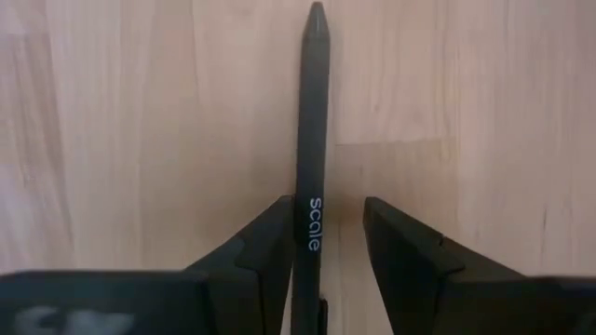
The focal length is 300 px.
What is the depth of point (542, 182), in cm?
10.5
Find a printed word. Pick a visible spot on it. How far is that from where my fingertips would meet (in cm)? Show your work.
Where the fingertips would meet: pixel (327, 216), depth ≈ 10.9 cm
Printed word: pixel (315, 224), depth ≈ 9.4 cm
Ahead = object depth − fingertip depth = 9.4 − 10.9 = -1.5 cm
Right of the fingertips ≈ -0.5 cm
Down from the fingertips ≈ 0.0 cm
Distance = √(ahead² + right² + down²) = √((-1.5)² + (-0.5)² + 0.0²) = 1.6 cm
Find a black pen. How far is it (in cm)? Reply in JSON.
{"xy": [312, 111], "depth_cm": 9.0}
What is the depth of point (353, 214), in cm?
9.8
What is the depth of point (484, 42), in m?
0.096
